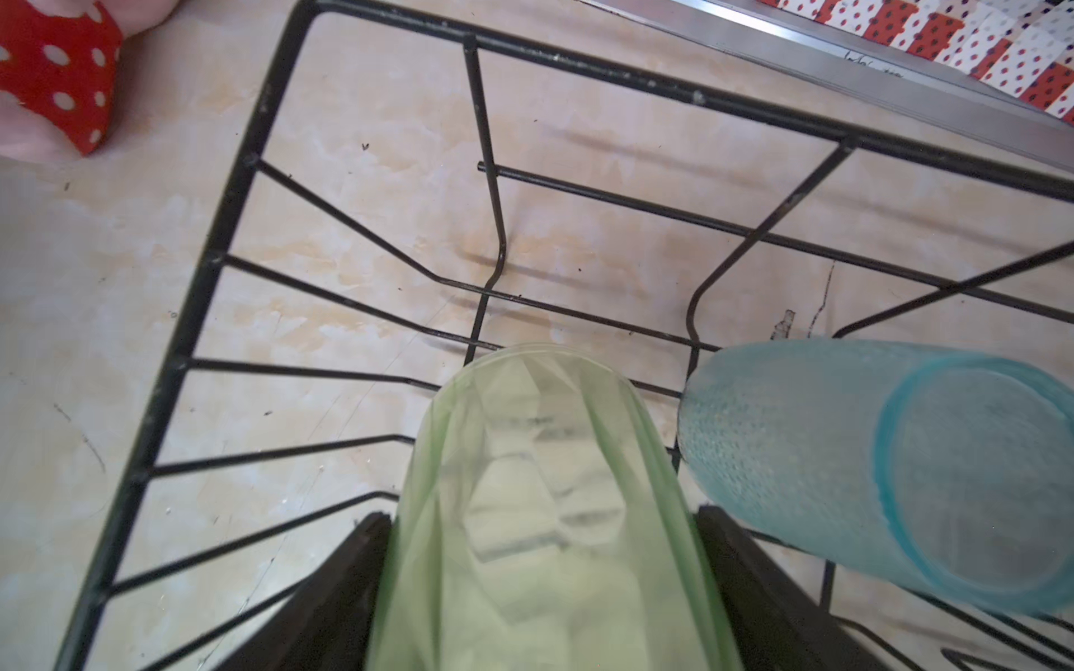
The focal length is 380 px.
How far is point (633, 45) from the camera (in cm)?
23.5
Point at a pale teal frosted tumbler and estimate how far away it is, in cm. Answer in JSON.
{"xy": [889, 453], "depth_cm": 8.6}
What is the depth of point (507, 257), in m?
0.216
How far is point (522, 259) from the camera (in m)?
0.216
